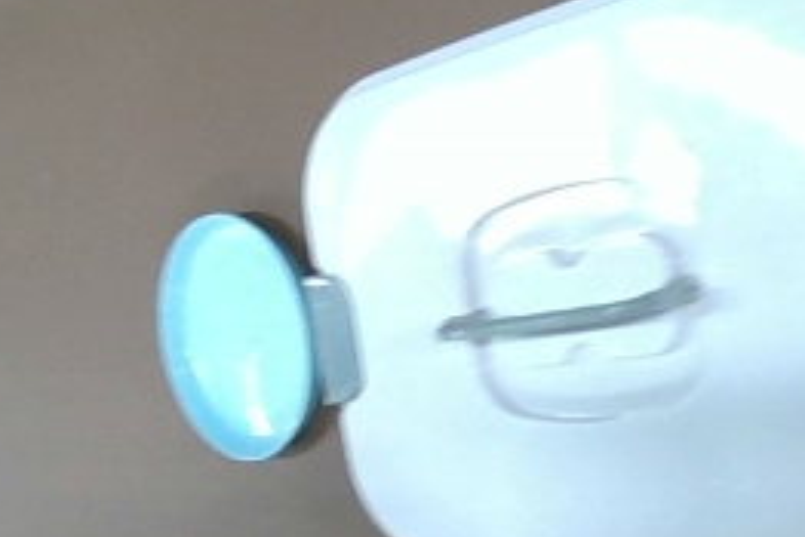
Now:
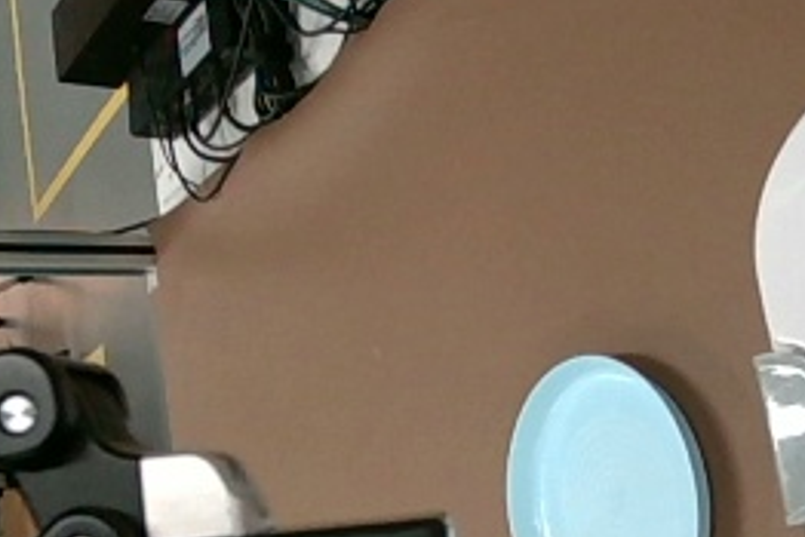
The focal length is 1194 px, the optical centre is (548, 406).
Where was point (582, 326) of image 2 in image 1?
[221, 183]
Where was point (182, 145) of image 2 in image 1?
out of view
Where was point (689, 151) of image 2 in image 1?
[304, 47]
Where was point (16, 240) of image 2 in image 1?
out of view
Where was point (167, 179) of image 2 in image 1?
out of view
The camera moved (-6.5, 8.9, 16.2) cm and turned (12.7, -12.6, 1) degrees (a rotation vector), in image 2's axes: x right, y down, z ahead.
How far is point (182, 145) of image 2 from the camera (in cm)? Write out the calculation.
Same point in image 1: out of view, so can't triangulate
Depth by eye ~ 121.3 cm
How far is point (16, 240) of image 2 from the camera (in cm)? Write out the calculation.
Same point in image 1: out of view, so can't triangulate
Depth by eye ~ 120.1 cm
